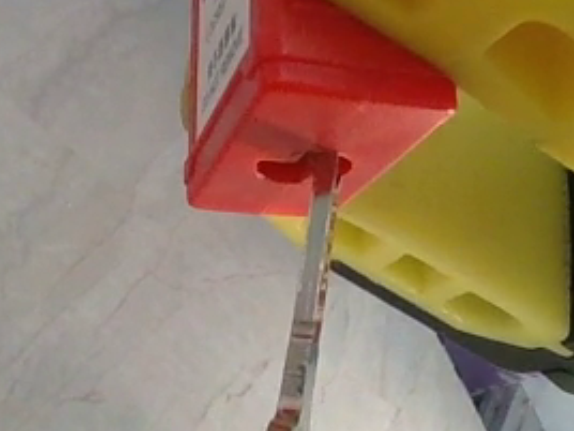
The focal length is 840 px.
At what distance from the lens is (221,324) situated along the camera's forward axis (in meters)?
0.409

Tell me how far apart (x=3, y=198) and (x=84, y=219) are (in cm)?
4.0

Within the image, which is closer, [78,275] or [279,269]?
[78,275]

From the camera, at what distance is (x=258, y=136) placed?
3.42 inches

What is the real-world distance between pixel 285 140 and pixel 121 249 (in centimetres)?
29.3

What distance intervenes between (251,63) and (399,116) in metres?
0.015

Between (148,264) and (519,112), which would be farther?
(148,264)

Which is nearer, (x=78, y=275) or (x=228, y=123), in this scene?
(x=228, y=123)

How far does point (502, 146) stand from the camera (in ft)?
0.403

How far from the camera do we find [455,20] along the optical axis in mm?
73

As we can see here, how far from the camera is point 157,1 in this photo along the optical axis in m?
0.438

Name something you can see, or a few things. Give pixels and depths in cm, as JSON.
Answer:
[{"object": "metal key", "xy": [307, 309], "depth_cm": 9.0}]

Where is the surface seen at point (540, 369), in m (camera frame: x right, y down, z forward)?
(0.040, 0.024, 0.134)

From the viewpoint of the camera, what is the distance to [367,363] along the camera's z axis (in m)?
0.497

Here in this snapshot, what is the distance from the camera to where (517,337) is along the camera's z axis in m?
0.128

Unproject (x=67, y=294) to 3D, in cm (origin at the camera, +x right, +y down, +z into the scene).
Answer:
(-8.9, 3.2, 34.1)

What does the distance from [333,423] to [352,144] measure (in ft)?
1.266

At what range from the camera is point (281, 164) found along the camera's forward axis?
9.8 centimetres
